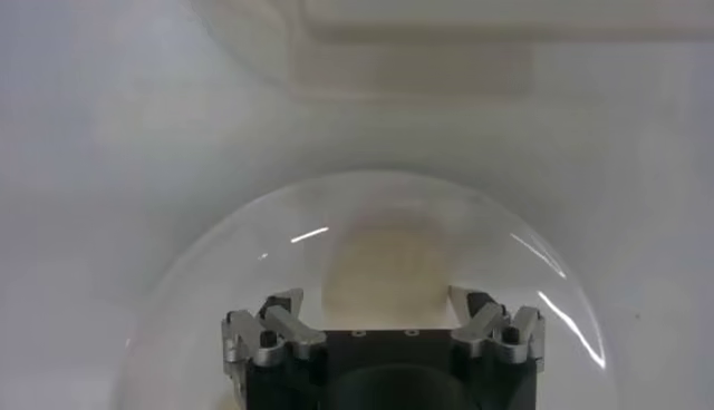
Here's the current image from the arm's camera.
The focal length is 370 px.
range to pixel (73, 156)	23.2 cm.
pixel (459, 198) distance from viewpoint	22.3 cm.
camera-to-pixel (676, 235) distance	25.0 cm.
depth at pixel (609, 179)	24.7 cm.
pixel (502, 183) depth estimate	24.4 cm.
pixel (676, 235) distance from pixel (459, 198)	16.0 cm.
distance camera to pixel (268, 243)	22.8 cm.
pixel (353, 33) distance from pixel (502, 183)	13.8 cm.
